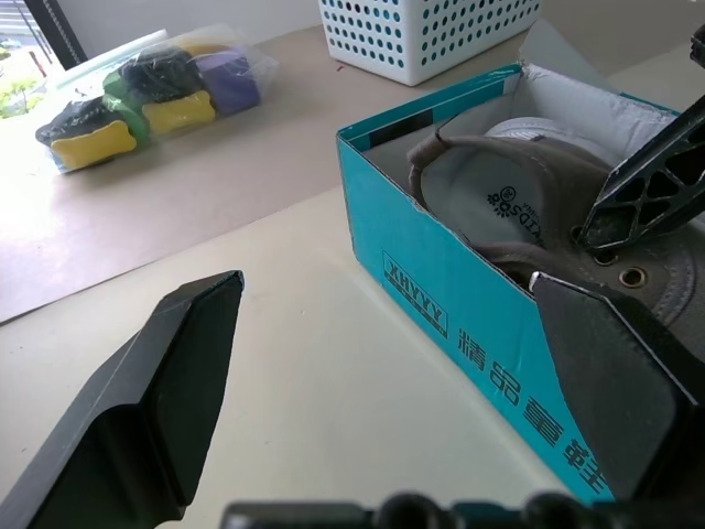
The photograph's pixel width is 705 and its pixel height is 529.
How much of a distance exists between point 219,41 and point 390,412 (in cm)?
41.2

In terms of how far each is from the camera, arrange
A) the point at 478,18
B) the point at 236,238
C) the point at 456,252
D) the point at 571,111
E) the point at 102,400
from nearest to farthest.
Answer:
the point at 102,400 < the point at 456,252 < the point at 571,111 < the point at 236,238 < the point at 478,18

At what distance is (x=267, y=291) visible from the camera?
10.55 inches

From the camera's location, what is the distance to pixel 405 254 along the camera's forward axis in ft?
0.67

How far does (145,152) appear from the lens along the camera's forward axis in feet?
1.37

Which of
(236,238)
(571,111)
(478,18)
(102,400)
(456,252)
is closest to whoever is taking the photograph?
(102,400)

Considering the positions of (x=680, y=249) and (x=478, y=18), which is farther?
(x=478, y=18)

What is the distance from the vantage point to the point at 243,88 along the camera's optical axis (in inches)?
16.88

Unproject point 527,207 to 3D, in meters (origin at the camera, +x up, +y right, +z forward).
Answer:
(0.027, 0.081, 0.200)

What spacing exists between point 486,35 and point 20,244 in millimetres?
469

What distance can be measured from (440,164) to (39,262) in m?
0.30

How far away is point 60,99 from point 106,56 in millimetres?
83

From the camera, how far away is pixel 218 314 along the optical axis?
0.09 m

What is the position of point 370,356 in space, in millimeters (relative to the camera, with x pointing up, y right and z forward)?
(-47, 9, 225)

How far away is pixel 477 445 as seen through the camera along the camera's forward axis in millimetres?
188

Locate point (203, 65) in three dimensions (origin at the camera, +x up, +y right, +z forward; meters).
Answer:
(0.190, -0.141, 0.407)

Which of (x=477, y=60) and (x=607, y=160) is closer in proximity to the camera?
(x=607, y=160)

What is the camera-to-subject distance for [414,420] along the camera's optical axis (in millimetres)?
198

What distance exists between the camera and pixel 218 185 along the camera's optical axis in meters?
0.36

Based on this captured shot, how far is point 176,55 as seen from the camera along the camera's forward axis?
1.303ft

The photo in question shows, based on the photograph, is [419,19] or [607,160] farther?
[419,19]

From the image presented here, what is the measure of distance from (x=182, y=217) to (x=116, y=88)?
152mm

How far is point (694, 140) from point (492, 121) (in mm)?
124
